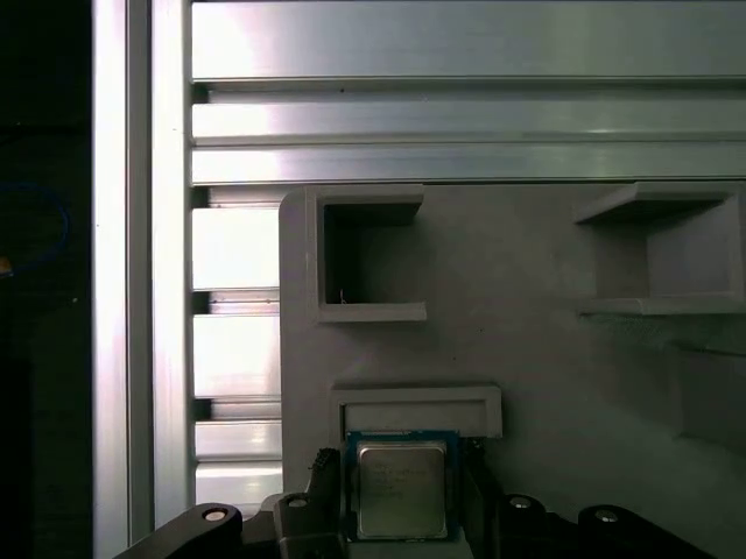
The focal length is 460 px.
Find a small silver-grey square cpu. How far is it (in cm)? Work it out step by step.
Position in the image: (400, 472)
Edges: (358, 489), (445, 489)
Size in the image = 445 - 358 = 87 px
Real size: about 2.9 cm
Depth = focal length * real size / size in the image = 460 * 2.9 / 87 = 15.3 cm
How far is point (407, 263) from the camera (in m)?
0.169
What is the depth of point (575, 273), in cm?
16.9
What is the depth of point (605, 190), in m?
0.172
